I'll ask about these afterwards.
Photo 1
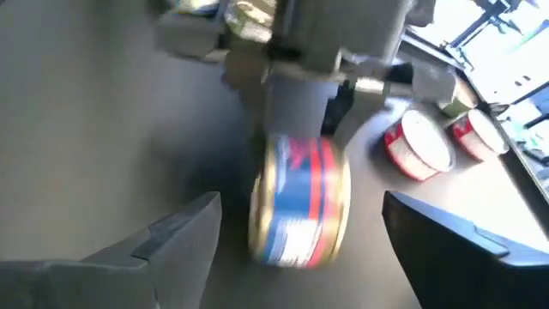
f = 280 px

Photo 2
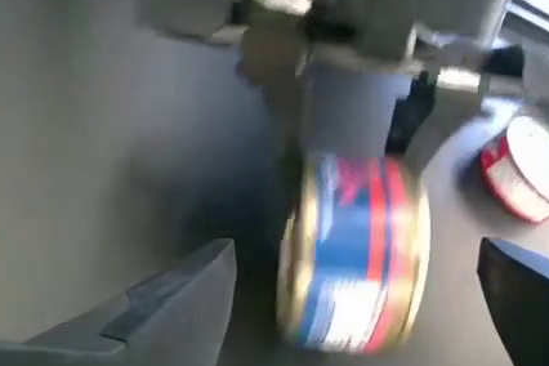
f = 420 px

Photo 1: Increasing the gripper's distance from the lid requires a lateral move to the left.
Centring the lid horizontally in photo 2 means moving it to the left.
